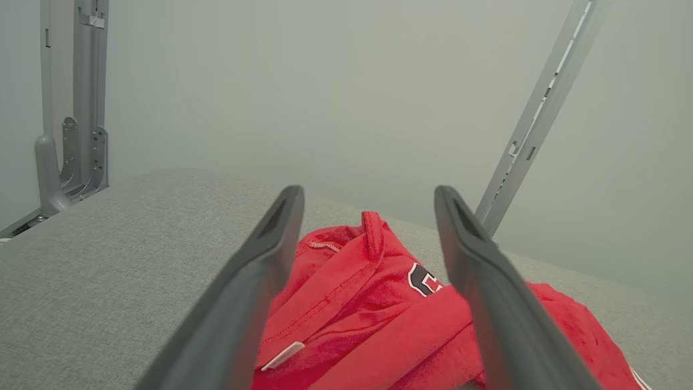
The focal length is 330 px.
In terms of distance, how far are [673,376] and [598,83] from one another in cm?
62.3

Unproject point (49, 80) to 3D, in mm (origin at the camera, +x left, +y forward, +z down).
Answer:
(621, 665, -240)

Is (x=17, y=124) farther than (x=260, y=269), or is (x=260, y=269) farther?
(x=17, y=124)

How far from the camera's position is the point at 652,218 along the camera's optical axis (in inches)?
32.16

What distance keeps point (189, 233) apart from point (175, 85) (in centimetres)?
56.9

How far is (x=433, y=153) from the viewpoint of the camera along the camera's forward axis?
2.627ft

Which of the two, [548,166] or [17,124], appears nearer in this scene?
[17,124]

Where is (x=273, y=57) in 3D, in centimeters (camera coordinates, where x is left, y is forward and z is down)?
(16.7, 74.1, -31.8)

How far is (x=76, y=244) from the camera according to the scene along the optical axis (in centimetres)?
31.6

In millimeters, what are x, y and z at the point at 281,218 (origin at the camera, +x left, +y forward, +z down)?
(17, 89, 6)

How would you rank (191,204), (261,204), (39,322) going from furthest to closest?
(261,204), (191,204), (39,322)

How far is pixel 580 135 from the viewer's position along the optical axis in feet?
2.477

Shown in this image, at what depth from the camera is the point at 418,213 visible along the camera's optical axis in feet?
2.838

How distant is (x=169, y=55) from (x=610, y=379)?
3.063ft

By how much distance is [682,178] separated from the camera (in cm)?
76.7

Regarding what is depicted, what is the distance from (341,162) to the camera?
2.710 ft

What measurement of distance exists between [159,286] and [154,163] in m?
0.693

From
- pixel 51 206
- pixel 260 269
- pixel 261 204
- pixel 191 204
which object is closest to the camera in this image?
pixel 260 269

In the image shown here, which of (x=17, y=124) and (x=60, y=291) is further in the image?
(x=17, y=124)

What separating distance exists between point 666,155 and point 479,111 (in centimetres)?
48.7

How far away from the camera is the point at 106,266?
297 mm

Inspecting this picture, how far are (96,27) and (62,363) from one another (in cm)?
80.4

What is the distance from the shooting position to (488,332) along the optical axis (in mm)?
70
